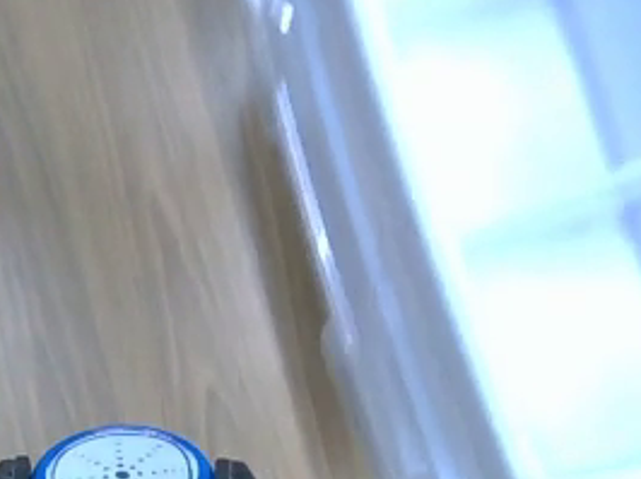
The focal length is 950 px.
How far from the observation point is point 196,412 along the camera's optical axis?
440 millimetres

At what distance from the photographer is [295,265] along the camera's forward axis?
461 millimetres

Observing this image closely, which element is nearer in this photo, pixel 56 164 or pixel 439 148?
pixel 439 148

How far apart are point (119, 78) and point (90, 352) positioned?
0.139 meters

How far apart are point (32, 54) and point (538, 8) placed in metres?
0.293

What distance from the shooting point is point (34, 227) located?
45.7cm

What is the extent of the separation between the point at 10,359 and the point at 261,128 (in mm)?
167

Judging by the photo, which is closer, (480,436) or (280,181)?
(480,436)

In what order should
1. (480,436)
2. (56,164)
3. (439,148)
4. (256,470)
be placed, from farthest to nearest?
(56,164) → (256,470) → (439,148) → (480,436)

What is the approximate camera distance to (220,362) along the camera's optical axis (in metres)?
0.447

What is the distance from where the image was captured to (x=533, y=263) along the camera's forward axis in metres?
0.252

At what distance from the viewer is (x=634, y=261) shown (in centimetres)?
25.5

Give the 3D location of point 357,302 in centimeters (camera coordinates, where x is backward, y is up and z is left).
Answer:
(-34.7, -2.3, -1.3)

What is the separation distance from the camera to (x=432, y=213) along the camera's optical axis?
0.770 feet

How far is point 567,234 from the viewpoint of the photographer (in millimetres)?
253

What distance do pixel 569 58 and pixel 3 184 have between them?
294 millimetres

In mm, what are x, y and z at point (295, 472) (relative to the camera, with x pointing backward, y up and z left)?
(-437, -109, 12)

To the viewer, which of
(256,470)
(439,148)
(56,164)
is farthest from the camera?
(56,164)

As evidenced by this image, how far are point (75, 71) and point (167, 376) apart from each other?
16.2 cm

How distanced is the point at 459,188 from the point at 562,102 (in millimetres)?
36

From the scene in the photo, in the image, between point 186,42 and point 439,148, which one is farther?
point 186,42

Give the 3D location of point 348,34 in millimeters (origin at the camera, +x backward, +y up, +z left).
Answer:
(-259, 53, -6)

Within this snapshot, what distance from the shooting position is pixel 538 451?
221 millimetres
